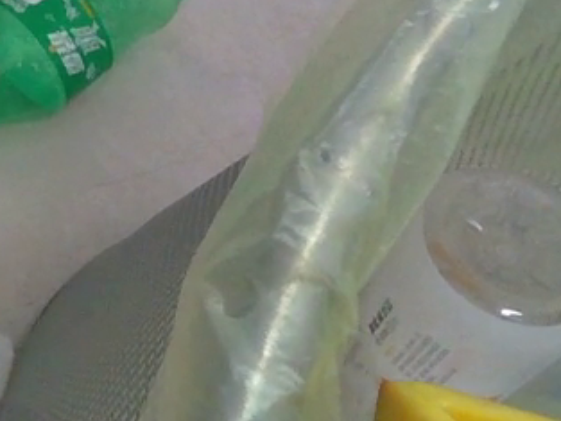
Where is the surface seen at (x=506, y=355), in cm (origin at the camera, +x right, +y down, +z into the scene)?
(6.5, 4.2, 22.1)

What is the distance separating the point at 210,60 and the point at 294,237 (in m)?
0.327

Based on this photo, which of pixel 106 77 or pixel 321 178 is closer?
pixel 321 178

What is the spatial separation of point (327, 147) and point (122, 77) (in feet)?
0.987

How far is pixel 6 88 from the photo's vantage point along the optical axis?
287 millimetres

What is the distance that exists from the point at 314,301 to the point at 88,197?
28.2 centimetres

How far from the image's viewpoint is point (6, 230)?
320mm

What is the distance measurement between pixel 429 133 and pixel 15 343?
27.6 centimetres

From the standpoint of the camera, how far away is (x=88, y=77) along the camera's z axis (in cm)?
30.9

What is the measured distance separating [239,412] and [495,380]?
16.2 centimetres

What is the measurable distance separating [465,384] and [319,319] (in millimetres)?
156

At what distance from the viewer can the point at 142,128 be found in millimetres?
364

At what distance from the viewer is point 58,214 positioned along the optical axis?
334mm

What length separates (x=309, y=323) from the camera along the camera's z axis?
0.079 m

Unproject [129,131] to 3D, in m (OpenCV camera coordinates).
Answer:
(-0.079, -0.041, 0.360)

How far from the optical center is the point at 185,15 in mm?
389

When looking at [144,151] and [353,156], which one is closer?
[353,156]

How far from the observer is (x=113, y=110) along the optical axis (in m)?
0.358

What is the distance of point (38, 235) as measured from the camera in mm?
328

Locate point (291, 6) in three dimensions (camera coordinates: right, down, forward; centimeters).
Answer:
(0.6, -12.4, 42.7)
